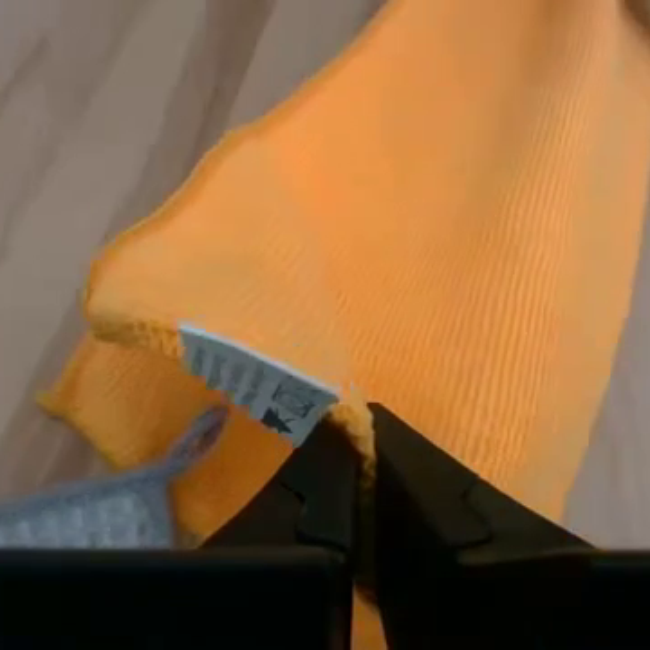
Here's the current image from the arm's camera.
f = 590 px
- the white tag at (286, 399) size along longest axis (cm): 3
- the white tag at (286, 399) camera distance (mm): 98
